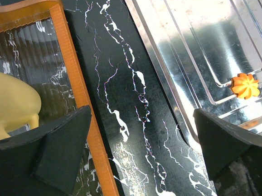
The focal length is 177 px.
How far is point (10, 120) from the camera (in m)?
0.198
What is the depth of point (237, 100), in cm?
28.5
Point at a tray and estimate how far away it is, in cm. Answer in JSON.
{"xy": [149, 46], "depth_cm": 29.2}
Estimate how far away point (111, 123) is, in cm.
28.3
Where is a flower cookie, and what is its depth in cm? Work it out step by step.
Pixel: (245, 86)
Edges: (231, 86), (257, 86)
Span in pixels = 257 - 231 = 26 px
Real span ≈ 4.0 cm
Distance = focal length × real span / span in pixels = 177 × 4.0 / 26 = 27.2 cm
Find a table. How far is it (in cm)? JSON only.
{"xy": [127, 92], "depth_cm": 28.9}
